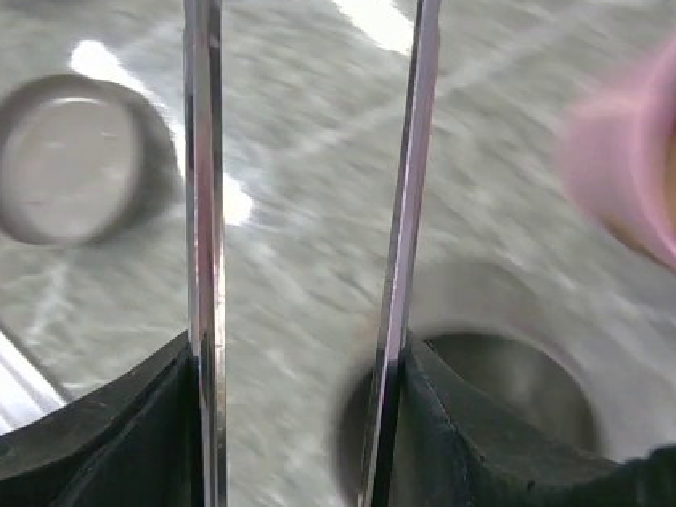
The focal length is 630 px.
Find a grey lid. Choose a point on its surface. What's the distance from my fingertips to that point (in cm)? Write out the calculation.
Where the fingertips would meet: pixel (299, 338), depth ≈ 14.9 cm
Grey lid: pixel (58, 166), depth ≈ 41.0 cm
Forward = object depth − fingertip depth = 41.0 − 14.9 = 26.1 cm
Right of the fingertips ≈ -16.6 cm
Down from the fingertips ≈ -8.0 cm
Straight-line distance = √(forward² + right² + down²) = √(26.1² + (-16.6)² + (-8.0)²) = 31.9 cm
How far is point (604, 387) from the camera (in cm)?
37.4
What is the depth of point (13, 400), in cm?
45.4
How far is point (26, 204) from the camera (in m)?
0.409
